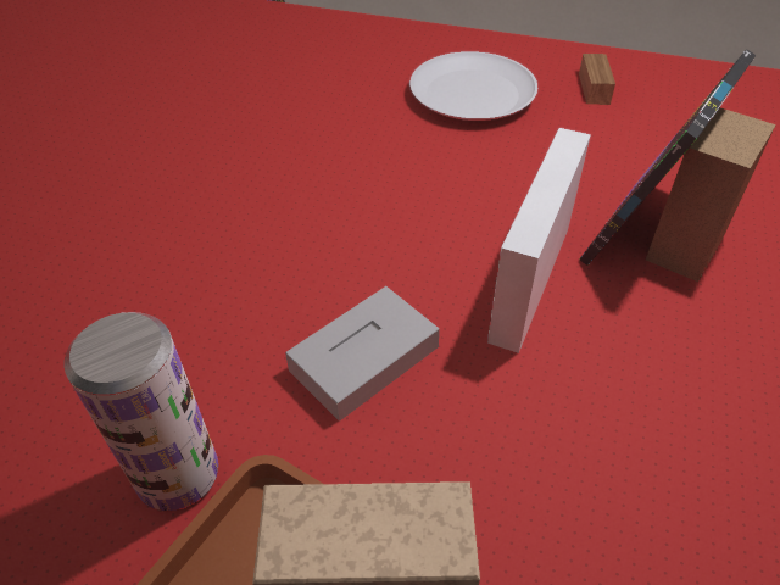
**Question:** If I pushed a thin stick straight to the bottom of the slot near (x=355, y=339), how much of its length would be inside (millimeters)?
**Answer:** 3mm

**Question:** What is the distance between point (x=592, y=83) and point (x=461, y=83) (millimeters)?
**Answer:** 141mm

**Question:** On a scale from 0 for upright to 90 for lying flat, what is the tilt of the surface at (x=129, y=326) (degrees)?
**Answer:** 90 degrees

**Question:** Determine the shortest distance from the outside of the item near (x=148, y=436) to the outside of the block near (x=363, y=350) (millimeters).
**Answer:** 76mm

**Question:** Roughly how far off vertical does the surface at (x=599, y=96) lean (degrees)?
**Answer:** 0 degrees

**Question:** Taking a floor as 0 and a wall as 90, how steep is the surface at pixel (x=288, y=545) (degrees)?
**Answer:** 0 degrees

